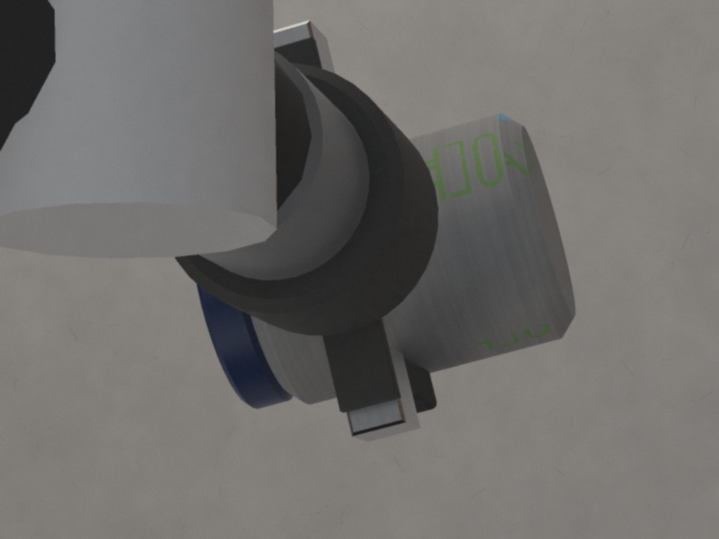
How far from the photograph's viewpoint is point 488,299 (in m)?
0.712

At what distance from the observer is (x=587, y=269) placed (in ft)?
5.577

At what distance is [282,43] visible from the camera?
680 mm

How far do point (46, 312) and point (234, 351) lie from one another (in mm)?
983

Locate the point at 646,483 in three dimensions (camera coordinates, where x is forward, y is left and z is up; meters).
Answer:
(1.672, -0.215, -0.160)

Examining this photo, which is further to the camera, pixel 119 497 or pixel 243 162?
pixel 119 497

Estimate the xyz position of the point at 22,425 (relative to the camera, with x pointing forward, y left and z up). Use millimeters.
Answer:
(1675, 252, -117)

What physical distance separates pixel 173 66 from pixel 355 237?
6.19 inches

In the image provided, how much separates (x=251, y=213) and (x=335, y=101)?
0.502 ft

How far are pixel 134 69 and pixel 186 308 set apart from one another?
49.25 inches

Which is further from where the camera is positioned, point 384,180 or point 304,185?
point 384,180

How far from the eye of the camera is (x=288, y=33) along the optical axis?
0.680 meters

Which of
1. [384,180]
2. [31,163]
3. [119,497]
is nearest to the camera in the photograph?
[31,163]

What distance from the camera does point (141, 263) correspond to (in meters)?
1.697

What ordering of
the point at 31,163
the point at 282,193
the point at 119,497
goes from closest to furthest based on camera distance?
the point at 31,163
the point at 282,193
the point at 119,497

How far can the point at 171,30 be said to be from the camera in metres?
0.449

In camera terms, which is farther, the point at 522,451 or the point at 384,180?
the point at 522,451

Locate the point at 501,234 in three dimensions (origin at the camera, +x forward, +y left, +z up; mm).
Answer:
(706, -45, 11)

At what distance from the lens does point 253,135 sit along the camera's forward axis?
460 millimetres

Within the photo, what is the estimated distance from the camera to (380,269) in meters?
0.607

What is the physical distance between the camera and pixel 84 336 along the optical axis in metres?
1.687

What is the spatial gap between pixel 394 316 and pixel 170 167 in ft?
0.912

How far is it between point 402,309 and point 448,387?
0.973 m
